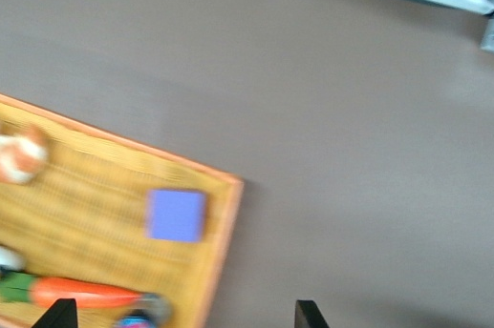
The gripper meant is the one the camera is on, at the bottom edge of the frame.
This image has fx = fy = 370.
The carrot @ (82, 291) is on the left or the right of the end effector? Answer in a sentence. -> I'd say left.
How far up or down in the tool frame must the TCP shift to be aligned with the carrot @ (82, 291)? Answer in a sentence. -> It's 4.5 inches down in the gripper's frame.
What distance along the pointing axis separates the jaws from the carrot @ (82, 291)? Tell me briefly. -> 12.8 inches more.
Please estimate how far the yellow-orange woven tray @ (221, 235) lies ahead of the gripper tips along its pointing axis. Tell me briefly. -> Approximately 11.0 inches.
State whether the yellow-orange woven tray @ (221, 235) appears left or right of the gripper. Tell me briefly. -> Going by the photo, right.
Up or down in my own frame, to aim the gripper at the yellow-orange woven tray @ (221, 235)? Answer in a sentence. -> You'd move down.
